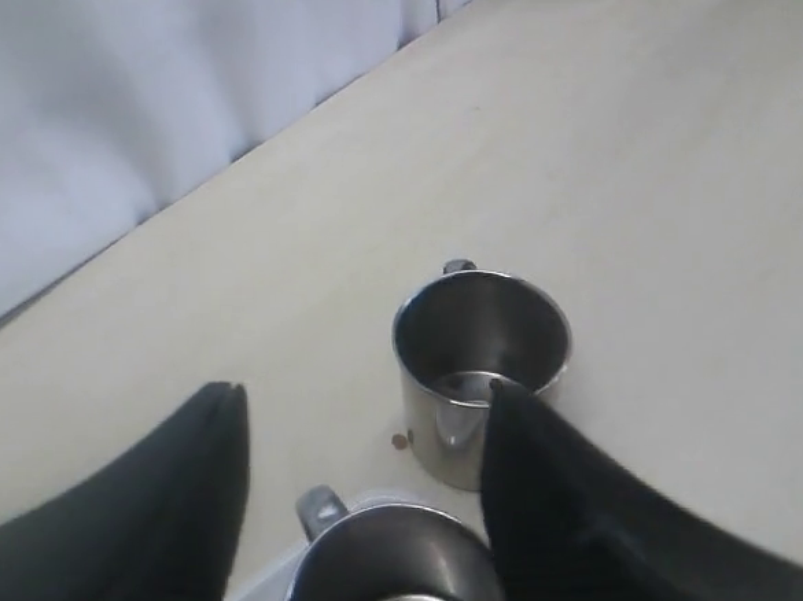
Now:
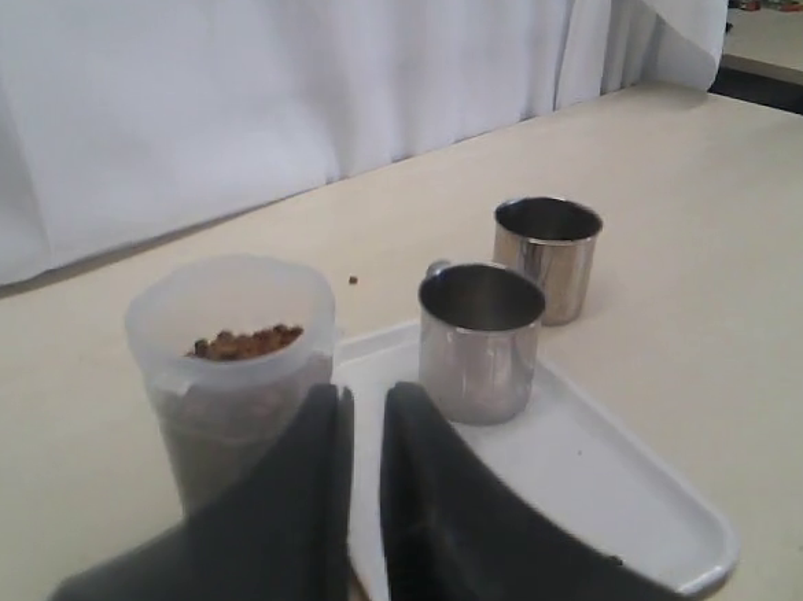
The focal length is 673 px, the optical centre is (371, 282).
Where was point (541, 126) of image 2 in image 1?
[425, 54]
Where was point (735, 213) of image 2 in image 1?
[713, 175]
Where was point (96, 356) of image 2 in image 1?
out of view
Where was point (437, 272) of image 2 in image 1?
[316, 543]
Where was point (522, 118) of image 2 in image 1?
[400, 44]
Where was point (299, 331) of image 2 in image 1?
out of view
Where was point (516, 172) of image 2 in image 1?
[407, 148]
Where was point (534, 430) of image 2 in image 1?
out of view
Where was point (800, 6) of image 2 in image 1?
out of view
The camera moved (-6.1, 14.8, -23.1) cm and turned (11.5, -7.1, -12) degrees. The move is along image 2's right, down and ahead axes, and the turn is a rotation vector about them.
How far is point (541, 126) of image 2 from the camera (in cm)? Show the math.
Same point in image 1: (425, 54)
Lens distortion: small
Without the rotation = (425, 54) rotated by (-11.5, 7.1, 12) degrees = (537, 217)
Disparity in y = 217 − 126 = 91 px
Pixels from centre = 217 − 282 = -65 px
Depth = (focal length × move down − pixels from centre × move ahead) / disparity = (673 × 14.8 − (-65) × (-23.1)) / 91 = (9960.4 − 1501.5) / 91 = 8458.9 / 91 = 93.0 cm
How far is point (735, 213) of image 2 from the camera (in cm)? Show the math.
Same point in image 1: (713, 175)
Lens distortion: small
Without the rotation = (713, 175) rotated by (-11.5, 7.1, 12) degrees = (827, 395)
Disparity in y = 395 − 213 = 182 px
Pixels from centre = 395 − 282 = 113 px
Depth = (focal length × move down − pixels from centre × move ahead) / disparity = (673 × 14.8 − 113 × (-23.1)) / 182 = (9960.4 − (-2610.3)) / 182 = 12570.7 / 182 = 69.1 cm
